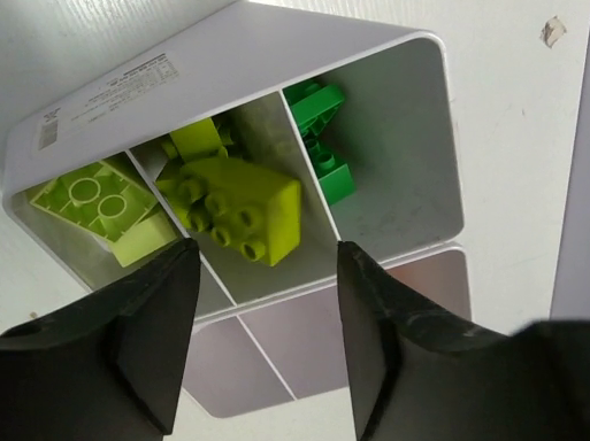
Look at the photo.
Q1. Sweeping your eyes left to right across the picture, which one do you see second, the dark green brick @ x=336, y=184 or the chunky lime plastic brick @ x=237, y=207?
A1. the dark green brick

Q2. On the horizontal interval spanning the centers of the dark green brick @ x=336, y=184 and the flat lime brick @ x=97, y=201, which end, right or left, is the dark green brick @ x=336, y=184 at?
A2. right

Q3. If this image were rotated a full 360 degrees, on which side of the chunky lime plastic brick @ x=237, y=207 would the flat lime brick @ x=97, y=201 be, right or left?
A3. left

